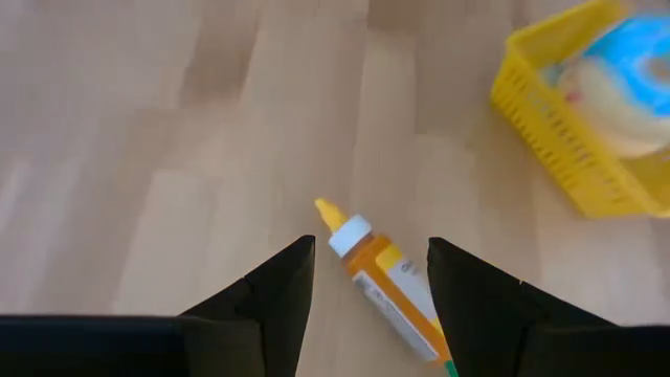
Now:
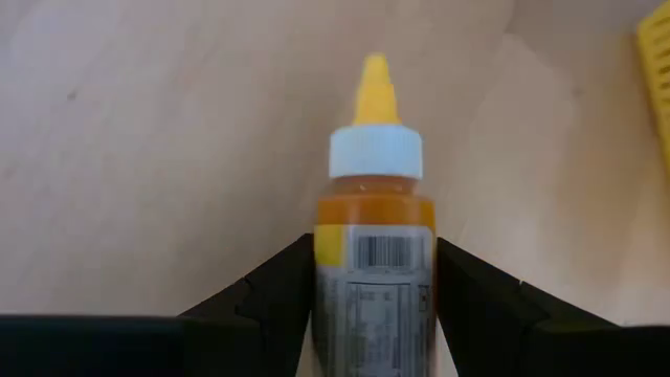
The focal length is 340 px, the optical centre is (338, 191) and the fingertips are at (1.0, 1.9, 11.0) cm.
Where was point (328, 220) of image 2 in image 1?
[356, 271]
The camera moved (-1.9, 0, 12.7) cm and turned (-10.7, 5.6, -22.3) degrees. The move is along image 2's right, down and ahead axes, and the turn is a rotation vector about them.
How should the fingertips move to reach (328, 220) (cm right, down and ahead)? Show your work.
Same point in image 1: (356, 271)
Lens distortion: small, but the point shifts too little to triangulate reliably
Depth by eye: about 9.0 cm
Right of the camera = (x - centre x) * depth / focal length = (328 - 338) * 9.0 / 340 = -0.3 cm
Down from the camera = (y - centre y) * depth / focal length = (220 - 191) * 9.0 / 340 = 0.8 cm
Offset = (right, down, depth) - fingertips = (-0.3, 0.8, 9.0) - (1.0, 1.9, 11.0) = (-1.3, -1.1, -2.0) cm
Would closing now pinch that exact spot? maybe
